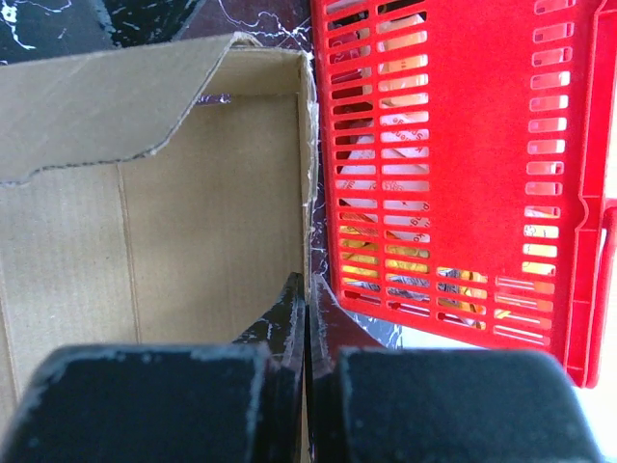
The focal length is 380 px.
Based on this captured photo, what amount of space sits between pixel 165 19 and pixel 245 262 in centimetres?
14.8

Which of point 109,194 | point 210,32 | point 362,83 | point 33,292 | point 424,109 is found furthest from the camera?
point 362,83

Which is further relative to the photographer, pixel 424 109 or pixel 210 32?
pixel 424 109

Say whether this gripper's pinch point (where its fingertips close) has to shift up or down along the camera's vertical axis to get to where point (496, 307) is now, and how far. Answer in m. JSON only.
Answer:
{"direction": "down", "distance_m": 0.043}

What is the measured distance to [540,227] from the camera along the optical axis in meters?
0.292

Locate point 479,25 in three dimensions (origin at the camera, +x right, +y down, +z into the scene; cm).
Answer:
(12.5, -15.7, 27.9)

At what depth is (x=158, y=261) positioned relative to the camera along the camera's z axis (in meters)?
0.181

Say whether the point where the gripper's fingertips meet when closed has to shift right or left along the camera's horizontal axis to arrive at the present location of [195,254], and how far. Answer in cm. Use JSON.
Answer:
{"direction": "left", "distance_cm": 5.3}

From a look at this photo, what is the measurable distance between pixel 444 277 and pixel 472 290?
0.099ft

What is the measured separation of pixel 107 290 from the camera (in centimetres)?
17.5

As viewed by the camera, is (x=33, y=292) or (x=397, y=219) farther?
(x=397, y=219)

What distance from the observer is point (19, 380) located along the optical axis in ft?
0.493

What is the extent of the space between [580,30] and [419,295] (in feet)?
0.800

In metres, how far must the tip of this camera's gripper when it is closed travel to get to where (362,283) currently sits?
0.256

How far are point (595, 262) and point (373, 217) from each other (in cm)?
18.4

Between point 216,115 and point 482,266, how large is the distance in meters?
0.261

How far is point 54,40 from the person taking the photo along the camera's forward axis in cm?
15.9

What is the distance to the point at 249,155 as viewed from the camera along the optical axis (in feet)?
0.526

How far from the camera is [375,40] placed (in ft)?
1.061

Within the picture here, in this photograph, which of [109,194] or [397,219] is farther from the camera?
[397,219]

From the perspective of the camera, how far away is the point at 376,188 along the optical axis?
35.7 cm

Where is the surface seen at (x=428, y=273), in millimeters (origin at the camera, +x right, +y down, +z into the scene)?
(108, 35, 351)

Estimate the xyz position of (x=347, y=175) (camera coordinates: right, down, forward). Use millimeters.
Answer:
(34, -59, 370)

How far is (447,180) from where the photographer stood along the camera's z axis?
0.321 metres

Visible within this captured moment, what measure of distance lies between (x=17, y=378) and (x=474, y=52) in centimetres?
34.1

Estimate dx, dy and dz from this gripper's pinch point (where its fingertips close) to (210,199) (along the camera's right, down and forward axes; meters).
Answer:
(-0.044, -0.036, 0.021)

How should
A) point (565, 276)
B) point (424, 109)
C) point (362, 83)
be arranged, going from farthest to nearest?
point (362, 83)
point (424, 109)
point (565, 276)
